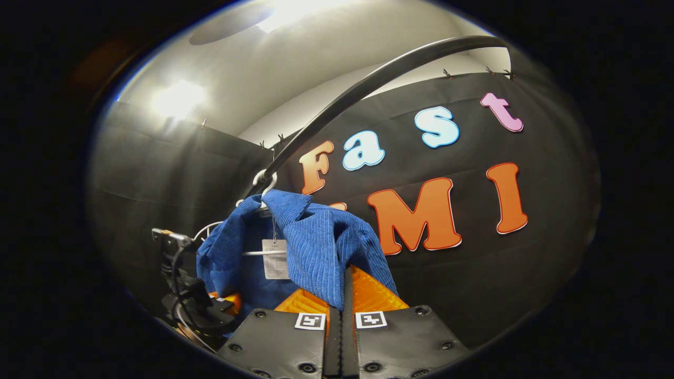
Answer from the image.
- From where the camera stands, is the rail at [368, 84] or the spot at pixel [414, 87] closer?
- the rail at [368, 84]
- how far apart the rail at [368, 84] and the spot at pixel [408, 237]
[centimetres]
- 64.1 centimetres
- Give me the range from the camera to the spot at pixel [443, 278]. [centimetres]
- 48.3 centimetres
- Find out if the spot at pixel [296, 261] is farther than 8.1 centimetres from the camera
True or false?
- true
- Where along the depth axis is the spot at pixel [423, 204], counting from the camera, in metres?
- 0.613 metres
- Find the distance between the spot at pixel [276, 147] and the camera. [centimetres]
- 138.7 centimetres
